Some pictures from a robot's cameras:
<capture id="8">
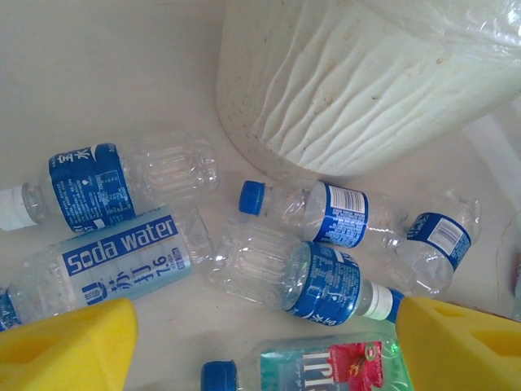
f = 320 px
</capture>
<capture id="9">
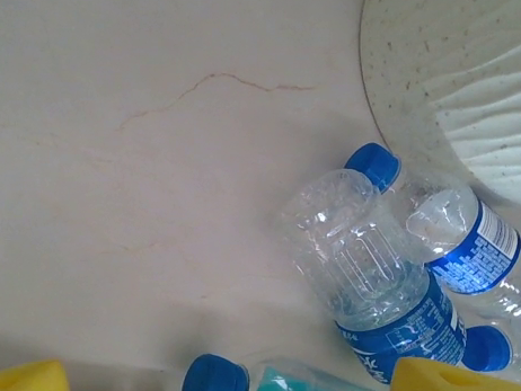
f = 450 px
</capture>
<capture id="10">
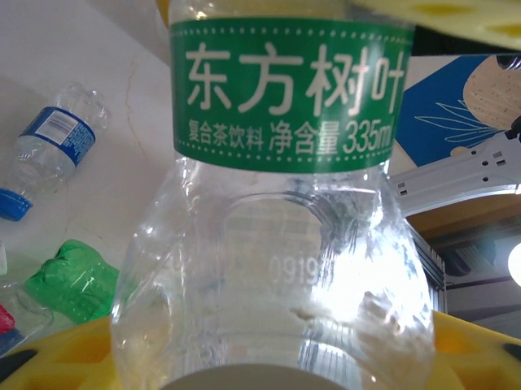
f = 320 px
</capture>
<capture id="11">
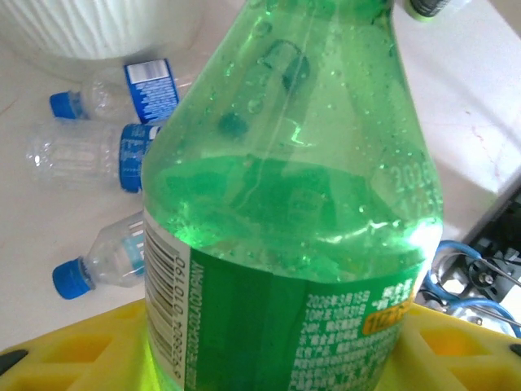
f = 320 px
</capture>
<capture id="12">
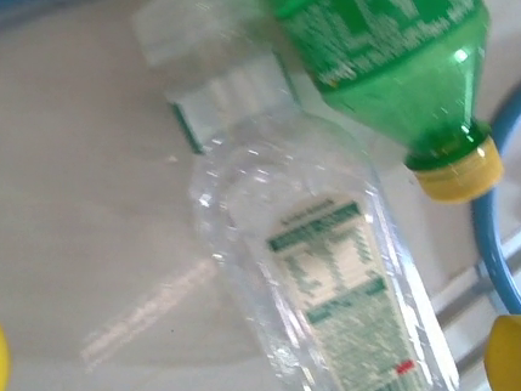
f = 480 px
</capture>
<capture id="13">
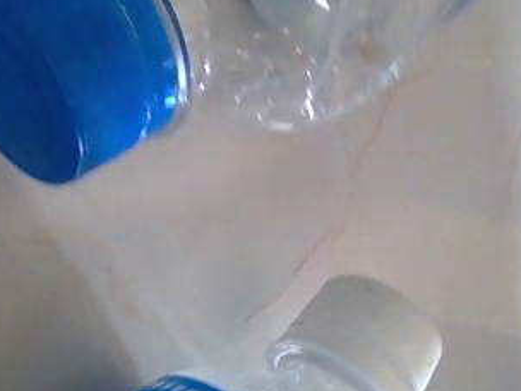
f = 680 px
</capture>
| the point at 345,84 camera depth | 4.3 inches |
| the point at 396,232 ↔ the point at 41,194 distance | 5.0 inches |
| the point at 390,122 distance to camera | 8.0 inches |
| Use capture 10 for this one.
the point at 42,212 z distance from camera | 12.8 inches |
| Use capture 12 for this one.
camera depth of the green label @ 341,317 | 5.9 inches |
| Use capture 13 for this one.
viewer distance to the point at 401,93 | 8.2 inches |
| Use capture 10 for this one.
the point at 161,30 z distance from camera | 21.2 inches |
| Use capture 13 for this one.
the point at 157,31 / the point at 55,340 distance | 2.6 inches |
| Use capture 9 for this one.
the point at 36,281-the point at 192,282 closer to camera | The point at 36,281 |
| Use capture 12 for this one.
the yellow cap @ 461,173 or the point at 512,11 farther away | The point at 512,11 |
